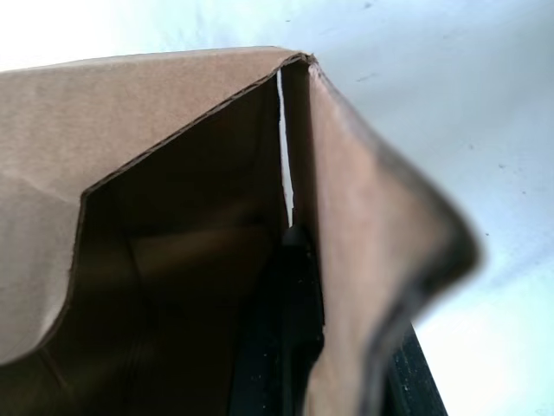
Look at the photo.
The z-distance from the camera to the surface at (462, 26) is 129 mm.
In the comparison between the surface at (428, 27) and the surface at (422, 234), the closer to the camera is the surface at (422, 234).
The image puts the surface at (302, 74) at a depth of 66 mm.
